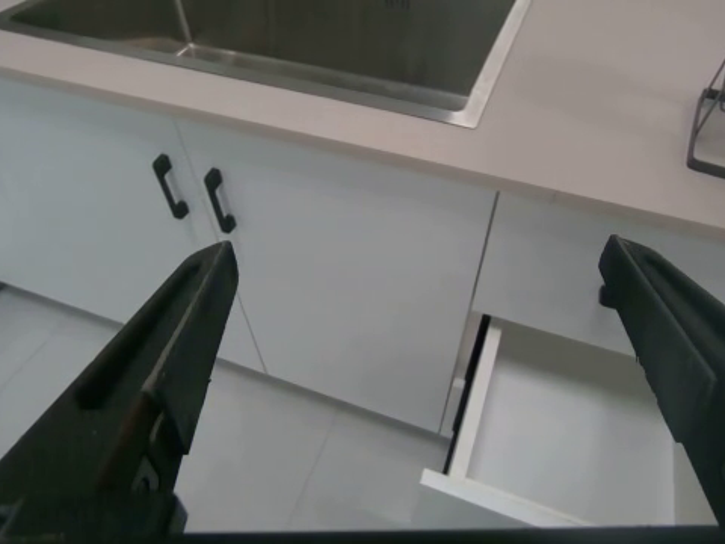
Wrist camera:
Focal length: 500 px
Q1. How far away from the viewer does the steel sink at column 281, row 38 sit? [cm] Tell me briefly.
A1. Looks like 90.2cm.

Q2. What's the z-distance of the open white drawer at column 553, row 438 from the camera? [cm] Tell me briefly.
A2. Its depth is about 69.1cm.

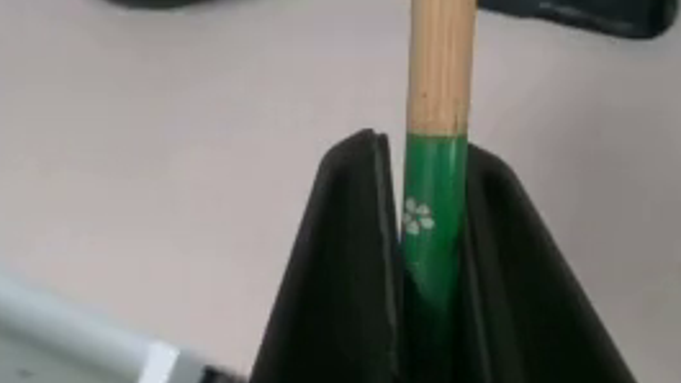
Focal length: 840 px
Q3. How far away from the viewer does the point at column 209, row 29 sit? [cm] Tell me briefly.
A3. Looks like 24.7cm.

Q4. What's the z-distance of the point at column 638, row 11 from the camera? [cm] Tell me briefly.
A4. Its depth is about 23.0cm.

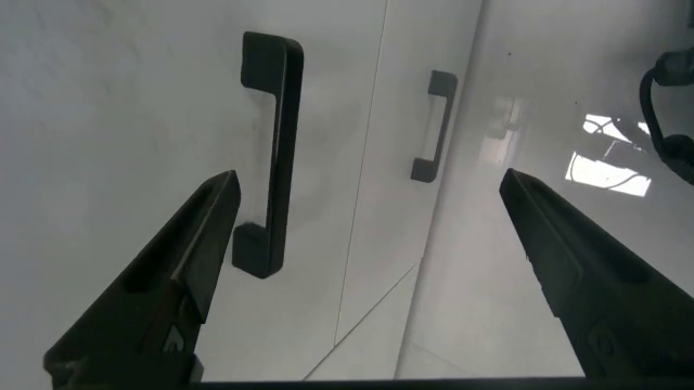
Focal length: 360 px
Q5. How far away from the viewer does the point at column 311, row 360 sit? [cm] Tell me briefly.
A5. Looks like 25.3cm.

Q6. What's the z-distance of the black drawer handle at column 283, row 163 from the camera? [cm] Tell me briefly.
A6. Its depth is about 14.4cm.

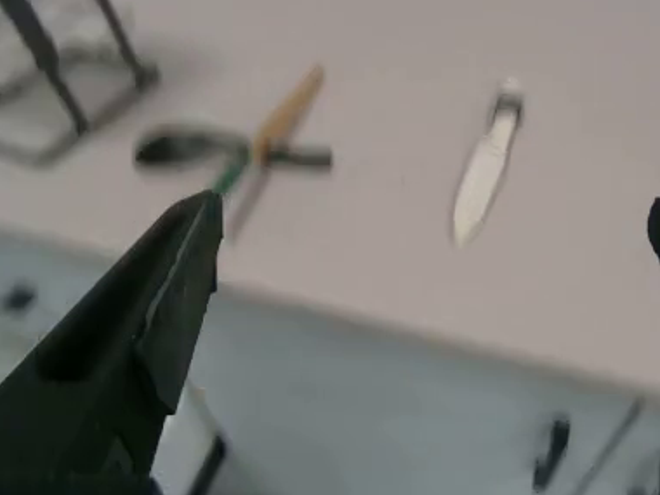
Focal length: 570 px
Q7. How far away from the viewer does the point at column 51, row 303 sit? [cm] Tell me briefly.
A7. Looks like 55.2cm.

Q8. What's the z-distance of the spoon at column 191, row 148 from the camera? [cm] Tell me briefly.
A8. Its depth is about 48.9cm.

